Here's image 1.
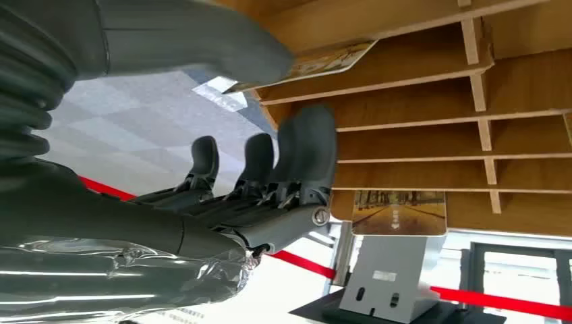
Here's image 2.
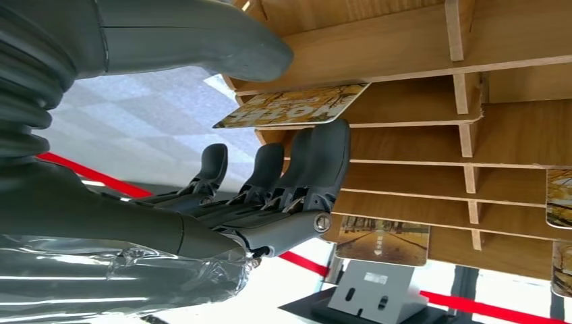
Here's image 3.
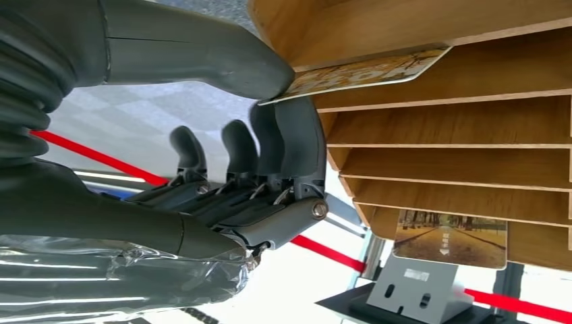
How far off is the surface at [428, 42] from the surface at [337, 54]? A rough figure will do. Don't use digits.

four centimetres

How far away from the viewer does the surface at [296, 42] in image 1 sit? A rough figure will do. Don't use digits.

sixteen centimetres

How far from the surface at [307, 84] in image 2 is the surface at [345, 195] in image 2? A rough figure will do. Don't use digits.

ten centimetres

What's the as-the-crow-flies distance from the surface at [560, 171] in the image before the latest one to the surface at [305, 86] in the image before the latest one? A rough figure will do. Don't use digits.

thirteen centimetres

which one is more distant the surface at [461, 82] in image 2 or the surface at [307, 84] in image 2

the surface at [307, 84] in image 2

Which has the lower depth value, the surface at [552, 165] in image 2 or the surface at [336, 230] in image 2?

the surface at [552, 165] in image 2

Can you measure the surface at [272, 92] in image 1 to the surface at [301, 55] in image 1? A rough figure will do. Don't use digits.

three centimetres

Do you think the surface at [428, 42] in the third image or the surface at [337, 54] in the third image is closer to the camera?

the surface at [428, 42] in the third image

